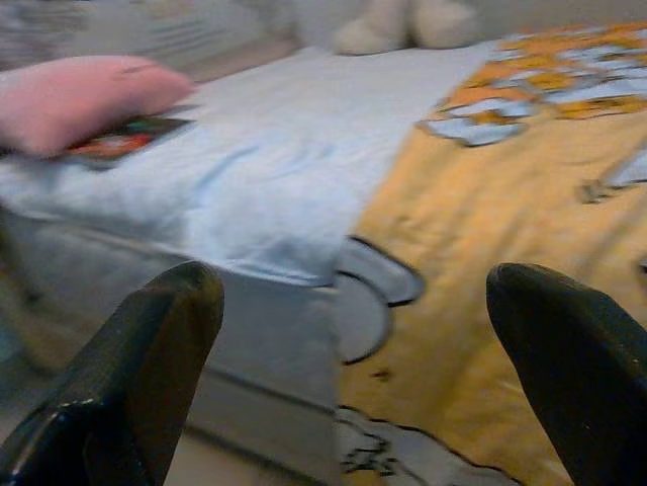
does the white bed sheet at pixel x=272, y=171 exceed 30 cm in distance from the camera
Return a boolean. True
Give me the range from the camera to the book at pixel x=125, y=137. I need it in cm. 79.9 cm.
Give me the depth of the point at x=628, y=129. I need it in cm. 53.4 cm.
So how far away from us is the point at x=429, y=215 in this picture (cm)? 45.9 cm.
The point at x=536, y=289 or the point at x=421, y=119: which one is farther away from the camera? The point at x=421, y=119.
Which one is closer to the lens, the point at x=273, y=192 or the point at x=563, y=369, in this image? The point at x=563, y=369.
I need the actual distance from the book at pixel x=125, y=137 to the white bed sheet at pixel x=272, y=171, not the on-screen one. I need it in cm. 37.2 cm.
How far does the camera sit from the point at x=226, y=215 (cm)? 56.2 cm.
